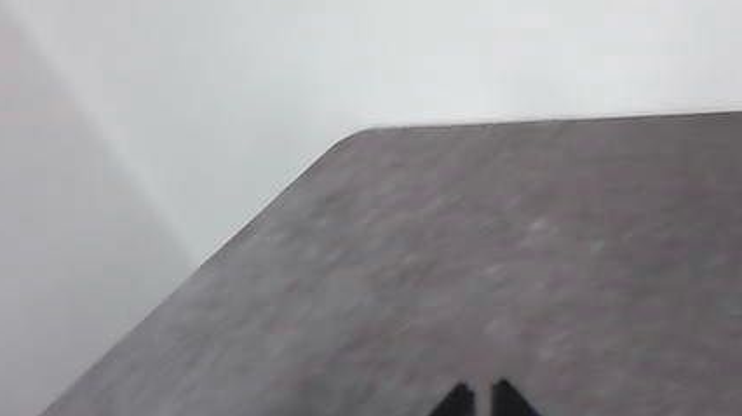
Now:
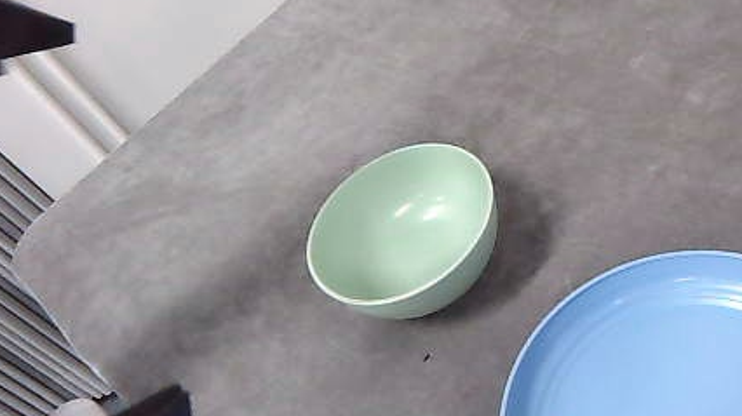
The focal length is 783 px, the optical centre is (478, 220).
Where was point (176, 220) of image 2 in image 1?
out of view
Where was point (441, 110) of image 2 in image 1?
[315, 392]
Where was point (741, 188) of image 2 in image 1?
out of view
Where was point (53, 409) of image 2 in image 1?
out of view
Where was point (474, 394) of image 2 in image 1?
out of view
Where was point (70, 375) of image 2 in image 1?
out of view
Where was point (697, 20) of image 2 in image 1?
[539, 285]
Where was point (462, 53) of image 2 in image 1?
[333, 335]
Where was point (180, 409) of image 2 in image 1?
on the gripper
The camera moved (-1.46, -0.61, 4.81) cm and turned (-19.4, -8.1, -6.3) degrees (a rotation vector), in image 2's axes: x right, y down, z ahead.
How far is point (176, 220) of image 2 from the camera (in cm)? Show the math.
Match in image 1: out of view, so can't triangulate
Depth ≈ 69.2 cm
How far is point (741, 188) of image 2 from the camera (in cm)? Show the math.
Match in image 1: out of view, so can't triangulate
Depth ≈ 50.4 cm
